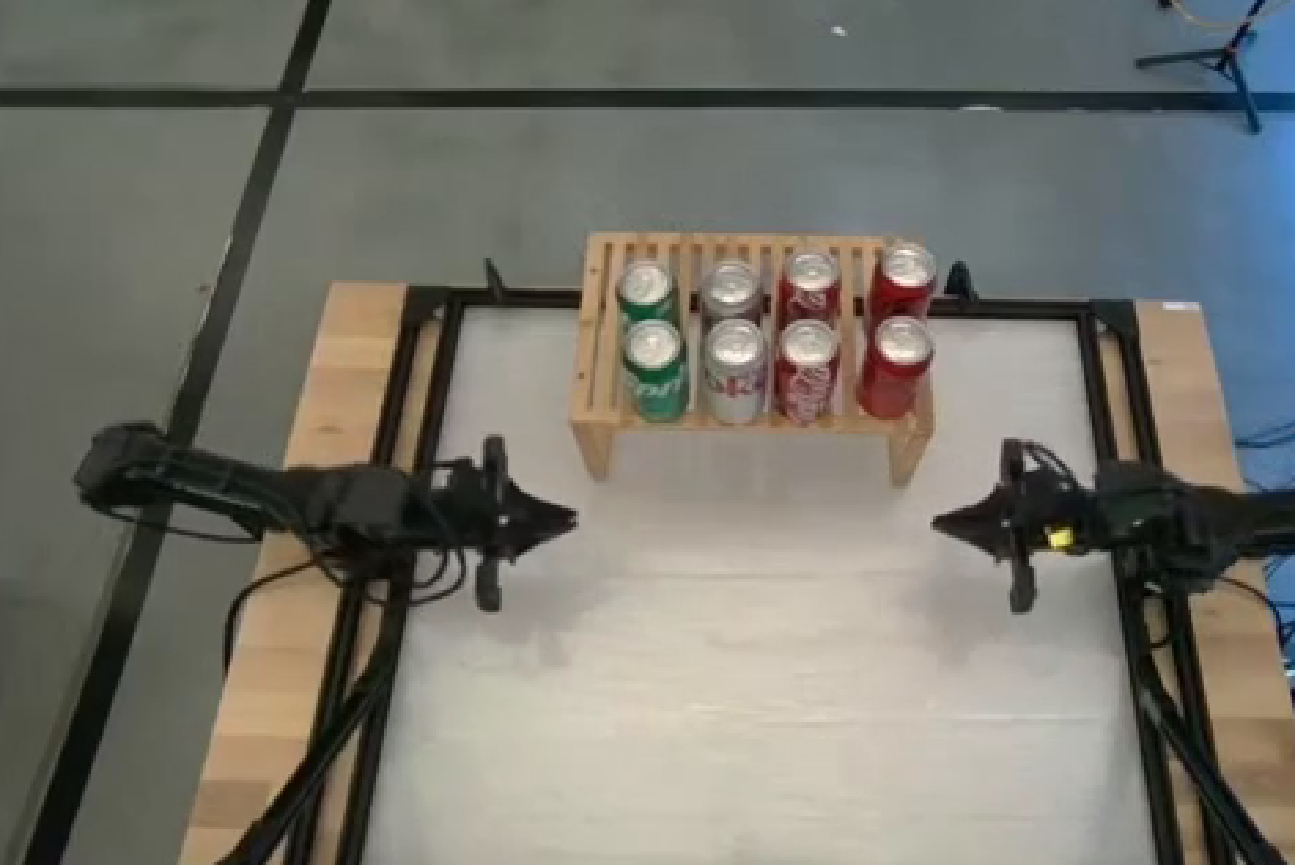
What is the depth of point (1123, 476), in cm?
81.4
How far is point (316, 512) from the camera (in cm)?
85.5
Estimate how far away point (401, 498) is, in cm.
80.5
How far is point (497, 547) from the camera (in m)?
0.87
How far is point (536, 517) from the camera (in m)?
0.93
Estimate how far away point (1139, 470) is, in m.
0.81
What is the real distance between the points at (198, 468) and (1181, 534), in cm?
97.0
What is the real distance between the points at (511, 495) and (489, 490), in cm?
3.8
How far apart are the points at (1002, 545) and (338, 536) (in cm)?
65.3
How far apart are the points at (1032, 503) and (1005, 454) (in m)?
0.10
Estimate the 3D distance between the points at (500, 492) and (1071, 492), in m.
0.59
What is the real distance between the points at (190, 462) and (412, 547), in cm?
23.1
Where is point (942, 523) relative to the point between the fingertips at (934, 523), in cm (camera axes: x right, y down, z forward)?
0.7, -0.1, -0.9
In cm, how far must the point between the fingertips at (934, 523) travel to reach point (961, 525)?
3.1
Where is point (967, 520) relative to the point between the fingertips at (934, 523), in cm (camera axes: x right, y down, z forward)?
3.4, -0.3, -0.4
